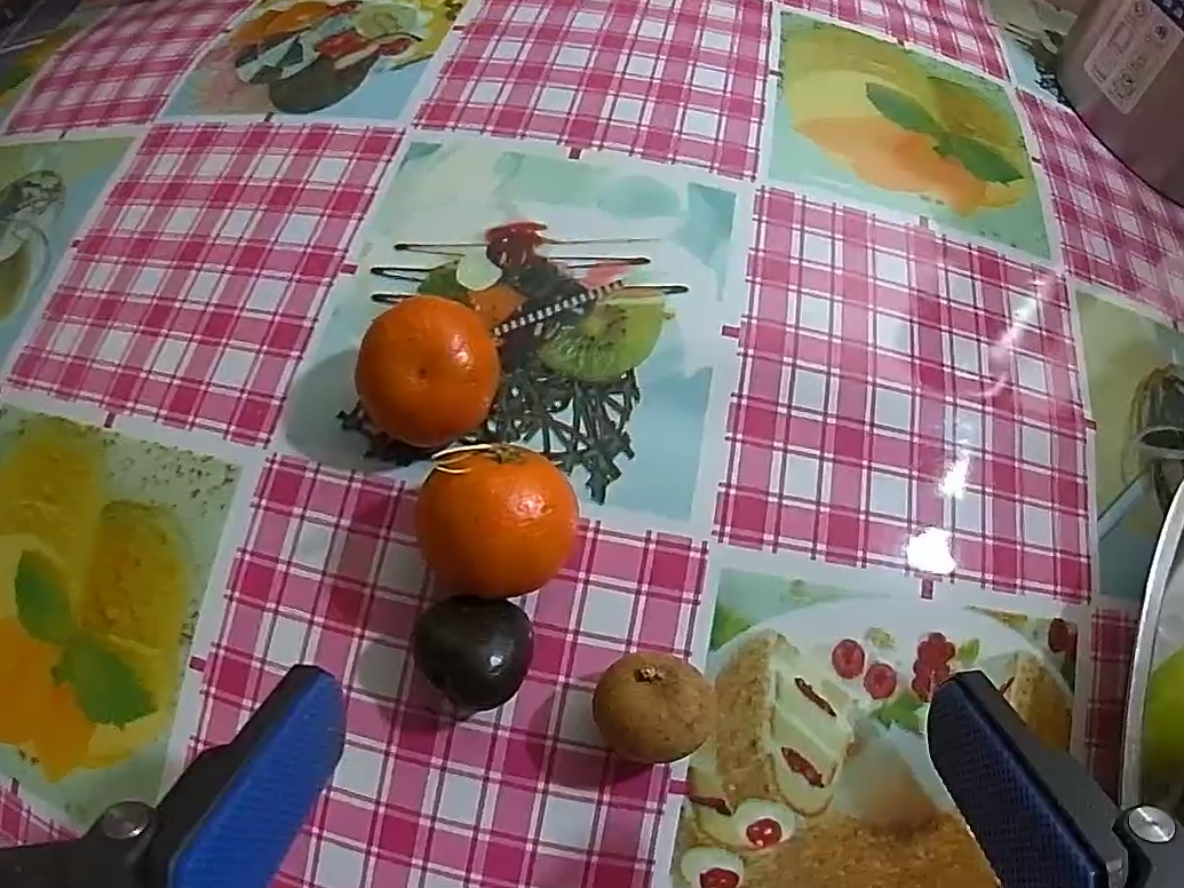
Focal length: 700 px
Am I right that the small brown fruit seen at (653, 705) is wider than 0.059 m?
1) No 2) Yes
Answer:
1) No
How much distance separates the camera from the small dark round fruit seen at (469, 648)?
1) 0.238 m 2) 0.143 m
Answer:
2) 0.143 m
